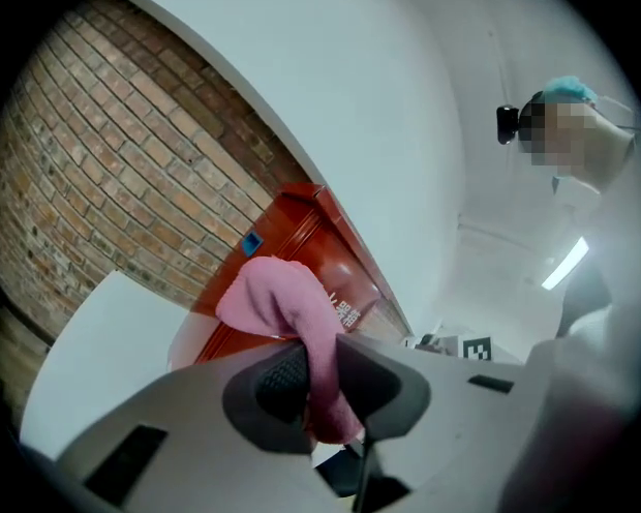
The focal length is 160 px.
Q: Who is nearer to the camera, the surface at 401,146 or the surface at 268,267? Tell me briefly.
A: The surface at 268,267, by the look of it.
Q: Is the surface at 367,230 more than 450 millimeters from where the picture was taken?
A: Yes.
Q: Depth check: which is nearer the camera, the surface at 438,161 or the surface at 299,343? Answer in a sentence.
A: Pretty sure it's the surface at 299,343.
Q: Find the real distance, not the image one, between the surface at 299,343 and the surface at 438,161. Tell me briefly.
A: Roughly 1372 millimeters.
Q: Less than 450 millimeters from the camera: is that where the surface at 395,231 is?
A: No.
